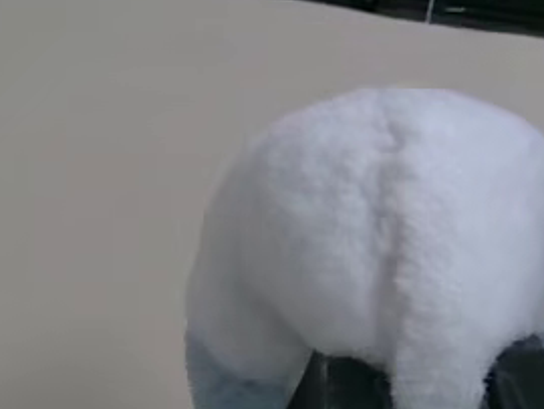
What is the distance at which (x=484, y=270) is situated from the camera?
7.4cm

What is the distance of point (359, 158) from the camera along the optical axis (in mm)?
82

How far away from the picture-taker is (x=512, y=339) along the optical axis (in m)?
0.075

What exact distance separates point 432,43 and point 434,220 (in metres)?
0.468

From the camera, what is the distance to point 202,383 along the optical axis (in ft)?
0.347

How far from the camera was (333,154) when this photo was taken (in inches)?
3.29

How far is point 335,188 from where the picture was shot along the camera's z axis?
8.1cm

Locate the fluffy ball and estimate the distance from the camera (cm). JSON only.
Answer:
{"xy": [391, 262], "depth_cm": 7.4}

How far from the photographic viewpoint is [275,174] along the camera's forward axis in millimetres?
86

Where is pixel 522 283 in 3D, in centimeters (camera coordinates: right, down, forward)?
(2.5, 0.8, 7.7)

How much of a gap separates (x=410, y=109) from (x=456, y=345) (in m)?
0.027

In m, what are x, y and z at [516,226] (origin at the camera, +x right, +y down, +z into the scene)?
(0.025, 0.002, 0.079)

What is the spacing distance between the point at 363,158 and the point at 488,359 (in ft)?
0.079

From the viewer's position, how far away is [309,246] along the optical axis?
0.258 feet
